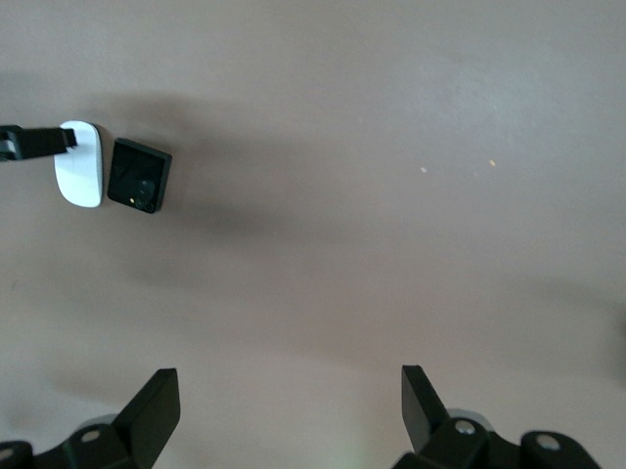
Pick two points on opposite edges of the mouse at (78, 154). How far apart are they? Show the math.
True span ≈ 11.2 cm
Endpoints: (78, 121), (78, 205)
Span in pixels = 205 − 121 = 84 px
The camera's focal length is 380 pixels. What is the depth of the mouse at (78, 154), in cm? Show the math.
Distance from the camera = focal length × true span ÷ span in pixels = 380 × 11.2 ÷ 84 = 50.7 cm
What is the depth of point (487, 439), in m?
0.099
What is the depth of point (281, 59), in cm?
44.4
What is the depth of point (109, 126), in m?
0.490
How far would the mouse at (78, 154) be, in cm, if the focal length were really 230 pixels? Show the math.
Distance from the camera = focal length × true span ÷ span in pixels = 230 × 11.2 ÷ 84 = 30.7 cm
